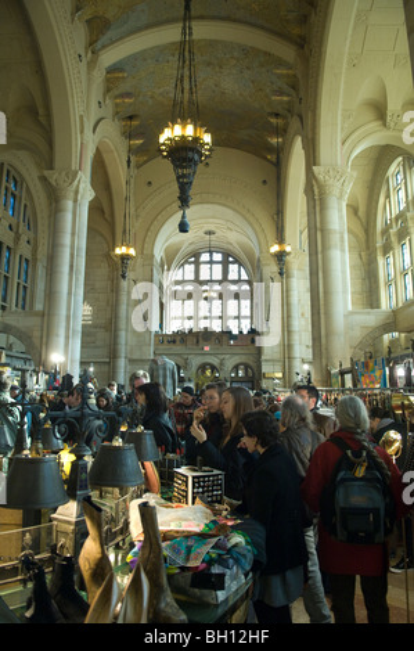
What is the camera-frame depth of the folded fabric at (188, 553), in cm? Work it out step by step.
Edge pixels: (163, 546), (214, 546)
True size across the view ≈ 21.2 cm
Apparent size = 214 - 163 = 51 px
Focal length ≈ 420 px
Depth = focal length · true size / apparent size = 420 · 21.2 / 51 = 174.6 cm
